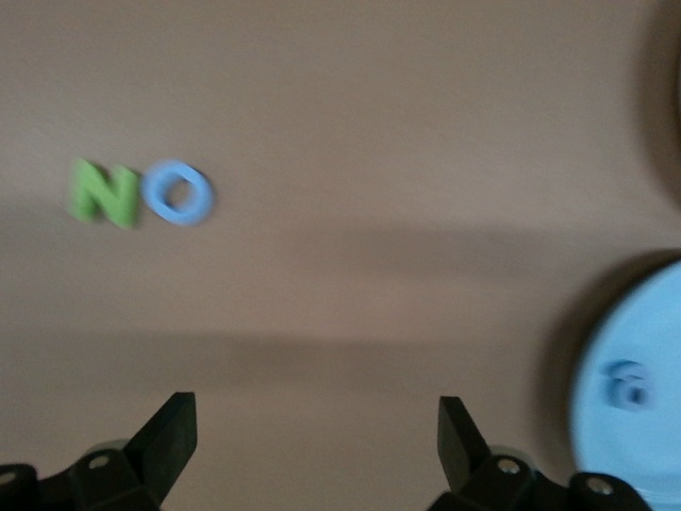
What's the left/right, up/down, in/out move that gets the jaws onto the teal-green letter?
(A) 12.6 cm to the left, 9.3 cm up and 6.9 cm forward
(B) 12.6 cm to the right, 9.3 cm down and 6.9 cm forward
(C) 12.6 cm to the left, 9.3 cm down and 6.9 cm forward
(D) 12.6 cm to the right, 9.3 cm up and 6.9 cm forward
(A)

